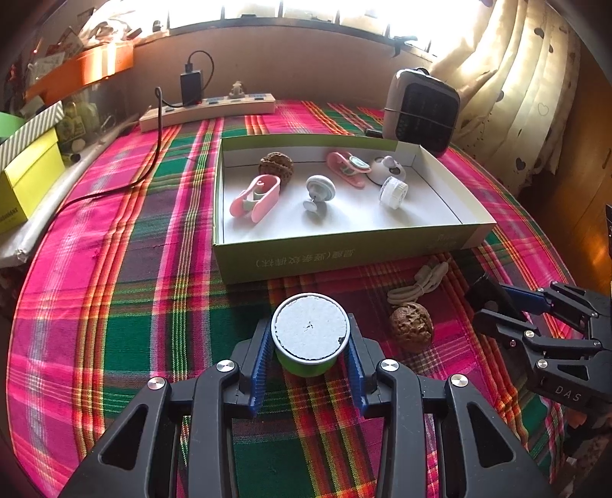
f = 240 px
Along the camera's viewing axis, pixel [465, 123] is 20 inches out.
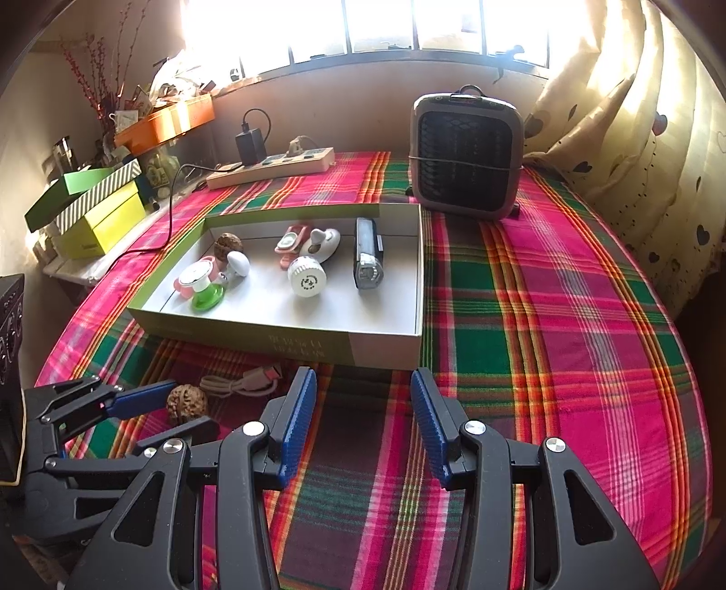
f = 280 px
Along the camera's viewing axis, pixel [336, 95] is 19 inches out.
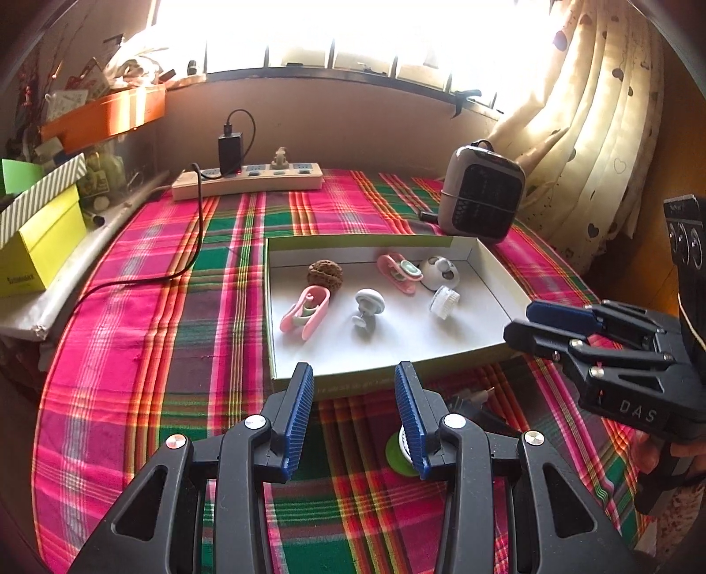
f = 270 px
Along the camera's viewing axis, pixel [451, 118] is 20 inches out.
